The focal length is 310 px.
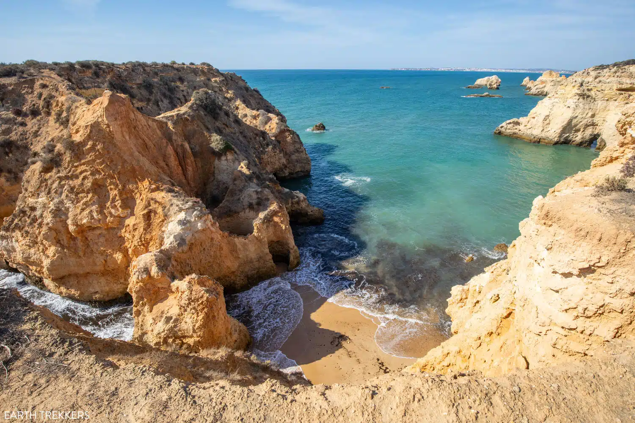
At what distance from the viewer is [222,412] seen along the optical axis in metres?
7.09

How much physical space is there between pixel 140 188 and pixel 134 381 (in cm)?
922

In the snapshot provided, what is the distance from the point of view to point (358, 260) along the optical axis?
1980 cm

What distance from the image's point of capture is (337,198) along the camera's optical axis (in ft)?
93.7

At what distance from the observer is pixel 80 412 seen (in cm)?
692

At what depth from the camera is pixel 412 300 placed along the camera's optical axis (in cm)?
1648

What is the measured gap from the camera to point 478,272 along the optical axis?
716 inches

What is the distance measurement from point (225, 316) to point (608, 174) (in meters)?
14.4

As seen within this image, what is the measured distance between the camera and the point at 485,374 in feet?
28.6

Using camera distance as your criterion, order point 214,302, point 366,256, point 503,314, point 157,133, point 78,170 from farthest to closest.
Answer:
1. point 366,256
2. point 157,133
3. point 78,170
4. point 214,302
5. point 503,314

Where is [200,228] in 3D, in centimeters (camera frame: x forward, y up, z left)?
(1418, -79, 541)

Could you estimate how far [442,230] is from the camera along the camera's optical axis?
22.5 m

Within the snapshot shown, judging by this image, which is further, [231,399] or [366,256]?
[366,256]

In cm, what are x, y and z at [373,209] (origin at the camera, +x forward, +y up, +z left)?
(2619, 16, -473)

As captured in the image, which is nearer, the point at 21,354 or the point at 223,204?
the point at 21,354

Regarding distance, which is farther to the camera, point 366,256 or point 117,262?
point 366,256

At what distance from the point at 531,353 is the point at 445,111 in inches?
2764

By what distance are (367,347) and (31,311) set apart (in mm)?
12280

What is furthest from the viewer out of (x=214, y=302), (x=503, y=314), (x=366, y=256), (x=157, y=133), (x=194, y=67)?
(x=194, y=67)

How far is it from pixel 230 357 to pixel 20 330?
616 centimetres

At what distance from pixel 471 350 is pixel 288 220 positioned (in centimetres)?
1165

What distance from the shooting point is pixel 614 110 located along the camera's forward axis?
3759 centimetres

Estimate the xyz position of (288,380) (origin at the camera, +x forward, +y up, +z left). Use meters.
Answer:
(10.88, -5.96, 1.02)
